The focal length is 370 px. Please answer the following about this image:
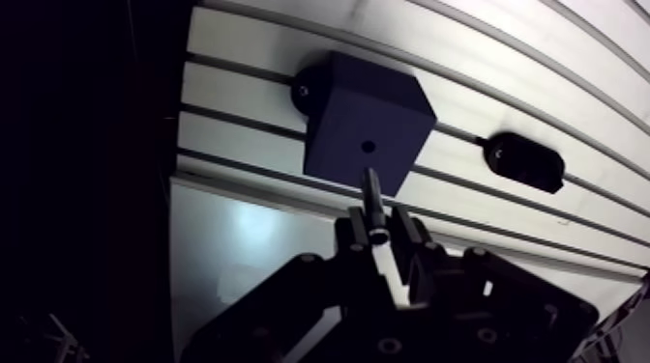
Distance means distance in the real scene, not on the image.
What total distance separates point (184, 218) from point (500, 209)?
0.35m

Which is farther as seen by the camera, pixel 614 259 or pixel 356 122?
pixel 614 259

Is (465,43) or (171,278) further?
(171,278)

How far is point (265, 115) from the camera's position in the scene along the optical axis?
321mm

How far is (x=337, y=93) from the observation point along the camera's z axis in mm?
231

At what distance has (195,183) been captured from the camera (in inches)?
14.26

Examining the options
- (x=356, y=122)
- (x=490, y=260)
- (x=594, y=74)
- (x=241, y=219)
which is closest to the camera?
(x=490, y=260)

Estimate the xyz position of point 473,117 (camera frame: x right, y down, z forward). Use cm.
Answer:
(14.7, -6.2, 31.0)

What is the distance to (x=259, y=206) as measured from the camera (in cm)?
37.5

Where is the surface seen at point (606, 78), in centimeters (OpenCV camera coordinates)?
(29.0, -10.5, 26.7)

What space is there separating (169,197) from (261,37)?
0.644 feet

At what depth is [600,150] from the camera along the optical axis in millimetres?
323

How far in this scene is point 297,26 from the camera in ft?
0.90

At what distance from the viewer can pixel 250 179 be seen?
14.50 inches

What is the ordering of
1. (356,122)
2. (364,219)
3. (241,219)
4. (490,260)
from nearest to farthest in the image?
(490,260)
(364,219)
(356,122)
(241,219)

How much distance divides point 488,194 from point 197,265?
35.4 cm

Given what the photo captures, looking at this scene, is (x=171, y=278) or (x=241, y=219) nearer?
(x=241, y=219)

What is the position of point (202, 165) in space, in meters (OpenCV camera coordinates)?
(-0.108, -0.020, 0.361)

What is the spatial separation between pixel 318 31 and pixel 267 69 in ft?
0.18

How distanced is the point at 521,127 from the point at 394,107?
167 millimetres

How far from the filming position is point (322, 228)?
0.39m

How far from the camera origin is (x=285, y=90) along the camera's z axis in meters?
0.31

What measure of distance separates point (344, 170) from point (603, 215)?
38.5 centimetres
